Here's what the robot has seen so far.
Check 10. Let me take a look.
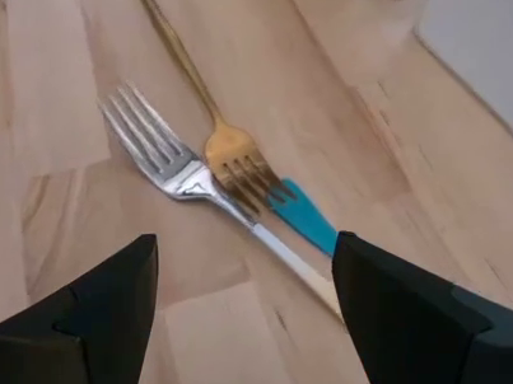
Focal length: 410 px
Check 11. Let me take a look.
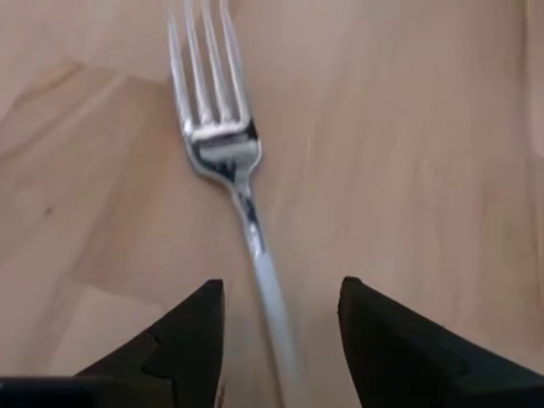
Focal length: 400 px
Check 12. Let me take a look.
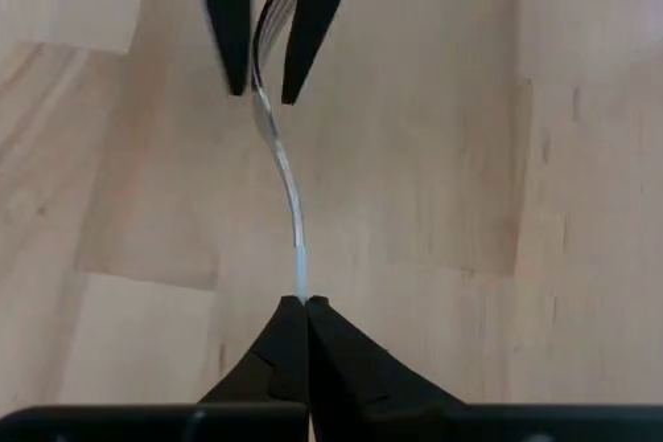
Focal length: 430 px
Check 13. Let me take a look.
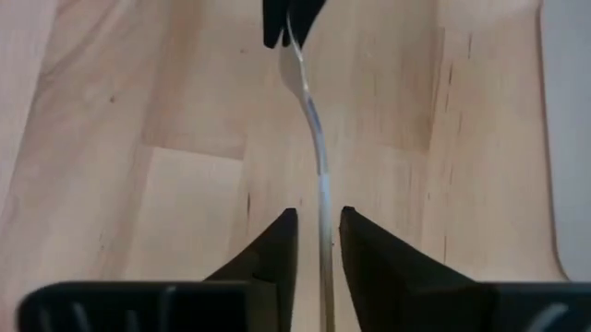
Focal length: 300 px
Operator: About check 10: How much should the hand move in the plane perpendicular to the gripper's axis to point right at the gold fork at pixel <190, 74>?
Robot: left 2.3 cm, then up 2.8 cm
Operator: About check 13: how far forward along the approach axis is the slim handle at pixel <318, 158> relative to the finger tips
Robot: 4.1 cm
